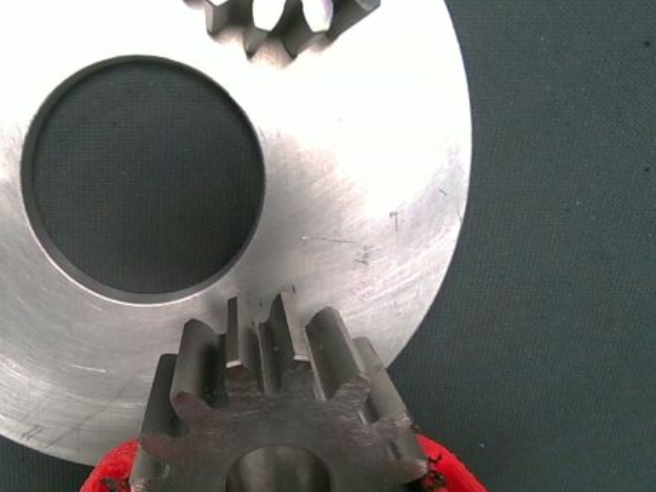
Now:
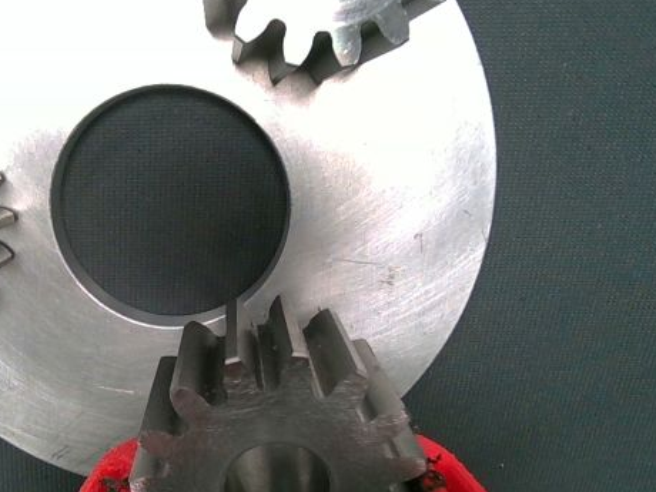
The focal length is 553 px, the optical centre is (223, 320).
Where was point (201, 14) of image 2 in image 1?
out of view
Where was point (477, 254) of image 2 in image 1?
[451, 234]
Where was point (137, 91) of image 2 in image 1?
[111, 63]
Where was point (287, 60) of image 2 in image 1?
[257, 25]
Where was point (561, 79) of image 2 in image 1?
[538, 52]
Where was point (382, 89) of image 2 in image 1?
[358, 59]
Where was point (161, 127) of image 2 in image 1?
[135, 99]
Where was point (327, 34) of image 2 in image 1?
out of view
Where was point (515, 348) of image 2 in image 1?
[494, 327]
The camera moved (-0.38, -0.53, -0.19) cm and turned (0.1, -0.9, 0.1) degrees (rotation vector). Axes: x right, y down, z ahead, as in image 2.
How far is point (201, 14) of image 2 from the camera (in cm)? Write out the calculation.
Match in image 1: out of view, so can't triangulate
Estimated depth ≈ 10.8 cm
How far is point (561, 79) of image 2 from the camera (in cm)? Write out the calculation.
Match in image 1: (538, 52)
Lens distortion: small
With the camera's turn undone = (538, 52) rotated by (-0.1, 0.9, -0.1) degrees = (549, 50)
Parallax in y = 50 − 79 = -29 px
Pixels from centre = 50 − 320 = -270 px
Depth = (focal length × move down − pixels from centre × move ahead) ÷ parallax = (553 × (-0.53) − (-270) × (-0.19)) ÷ (-29) = (-293.09 − 51.3) ÷ (-29) = -344.39 ÷ (-29) = 11.9 cm
